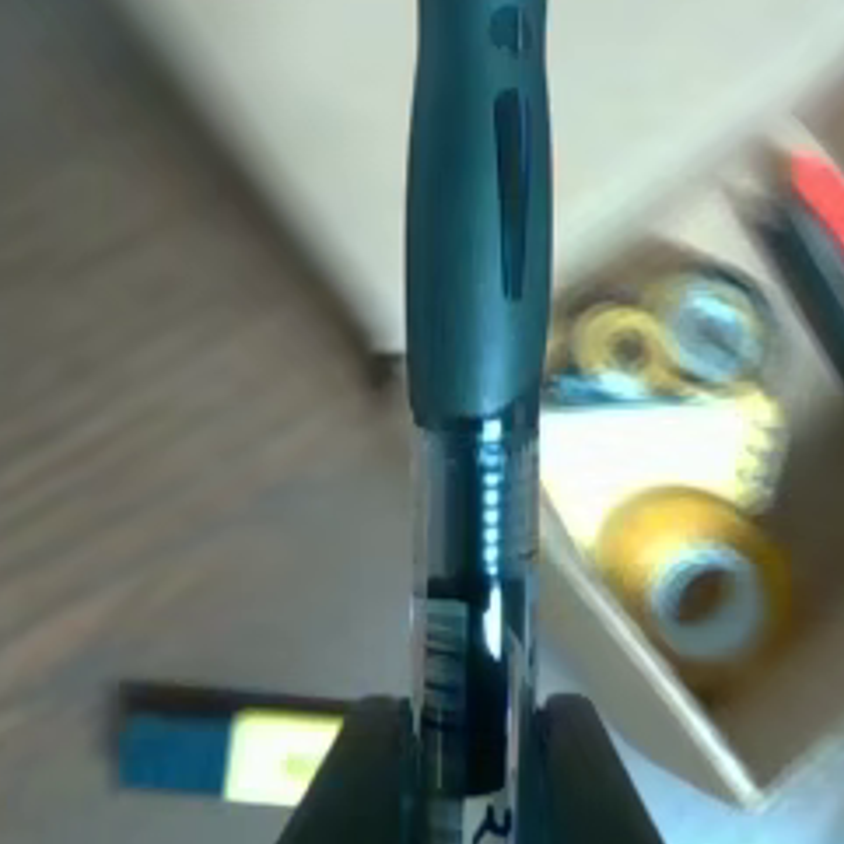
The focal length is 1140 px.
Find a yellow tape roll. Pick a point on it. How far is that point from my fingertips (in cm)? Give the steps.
Where the fingertips would meet: pixel (452, 757), depth ~ 9.5 cm
Yellow tape roll: pixel (691, 562), depth ~ 34.5 cm
Forward = object depth - fingertip depth = 34.5 - 9.5 = 25.0 cm
Right of the fingertips ~ 7.0 cm
Down from the fingertips ~ 2.9 cm
Straight-line distance = sqrt(forward**2 + right**2 + down**2) = sqrt(25.0**2 + 7.0**2 + 2.9**2) = 26.1 cm
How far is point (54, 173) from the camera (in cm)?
37.6
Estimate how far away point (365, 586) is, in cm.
36.0
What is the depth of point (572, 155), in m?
0.294
